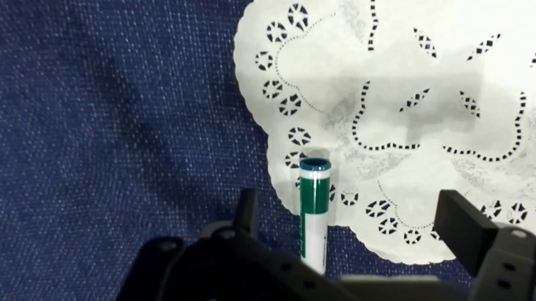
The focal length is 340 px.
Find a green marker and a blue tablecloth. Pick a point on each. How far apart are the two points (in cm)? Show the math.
Green marker: at (314, 211), depth: about 21.3 cm
Blue tablecloth: at (76, 90), depth: about 21.5 cm
Difference in the image plane: about 16.9 cm
Depth difference = 21.5 - 21.3 = 0.2 cm
Total distance = sqrt(difference in the image plane^2 + depth difference^2) = sqrt(16.9^2 + 0.2^2) = 16.9 cm
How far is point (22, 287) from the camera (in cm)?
26.5
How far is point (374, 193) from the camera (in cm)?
22.4
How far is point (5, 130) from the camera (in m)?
0.226
